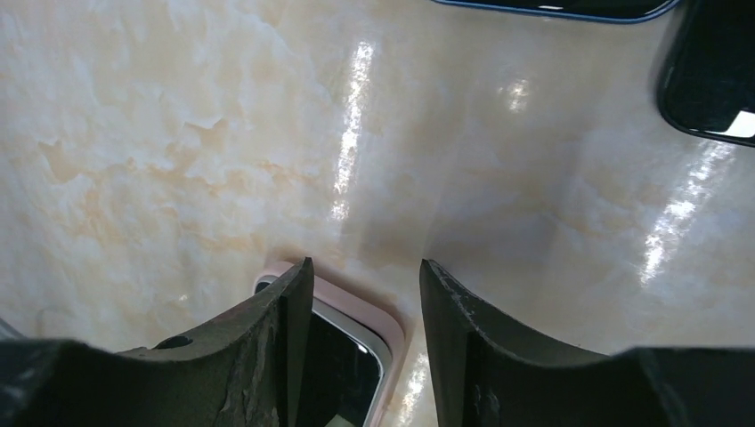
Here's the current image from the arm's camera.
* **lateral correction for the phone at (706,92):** right
